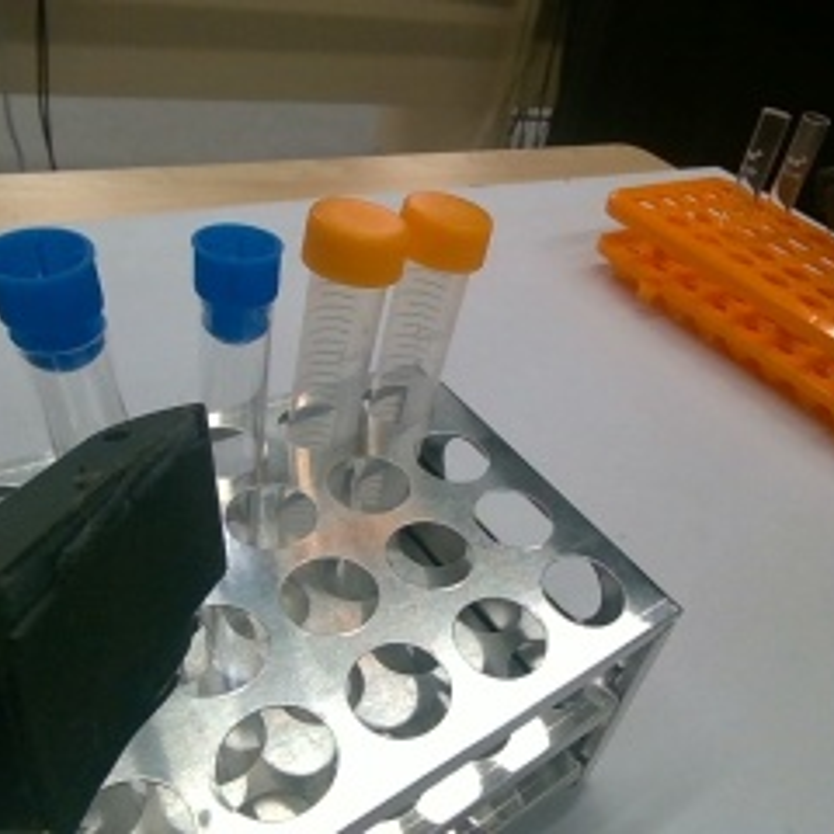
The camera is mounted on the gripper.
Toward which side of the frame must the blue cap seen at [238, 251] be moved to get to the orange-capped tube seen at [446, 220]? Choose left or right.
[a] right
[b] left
a

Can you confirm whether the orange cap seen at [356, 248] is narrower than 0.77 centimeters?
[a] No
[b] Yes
a

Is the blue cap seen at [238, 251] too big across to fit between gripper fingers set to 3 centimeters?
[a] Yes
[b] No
b

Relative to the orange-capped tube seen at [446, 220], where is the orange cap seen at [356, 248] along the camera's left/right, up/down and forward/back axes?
Left 1.6 centimeters, down 0.9 centimeters, back 1.5 centimeters.

